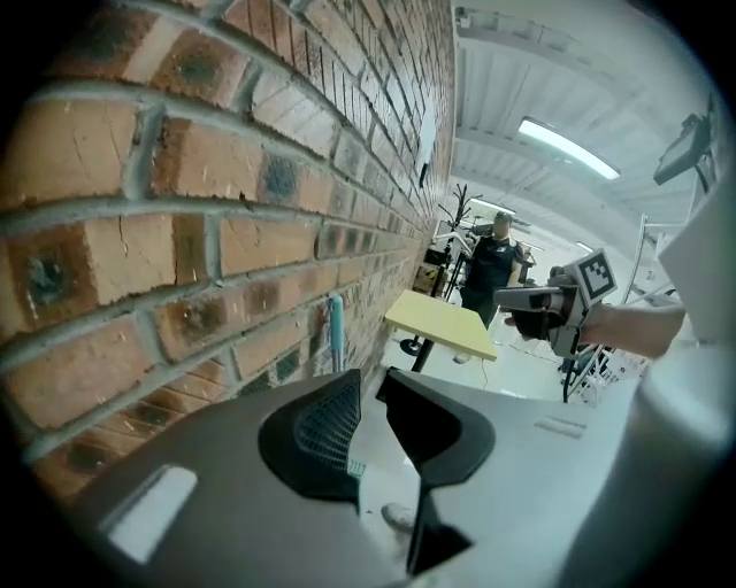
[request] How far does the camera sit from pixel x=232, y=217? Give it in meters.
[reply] 0.10
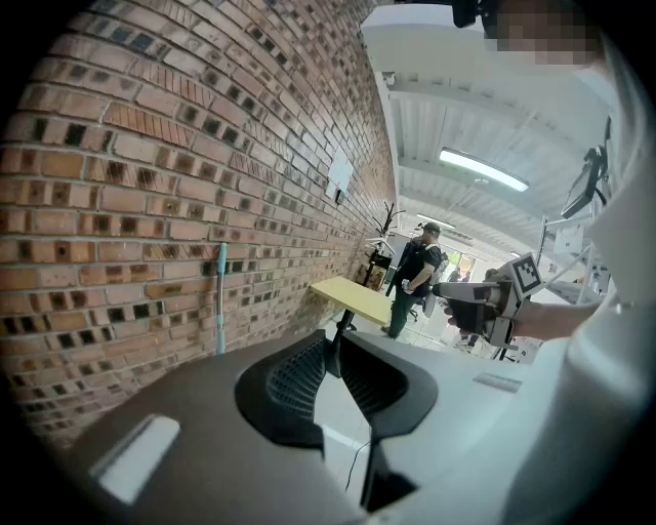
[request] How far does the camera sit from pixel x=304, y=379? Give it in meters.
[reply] 0.08
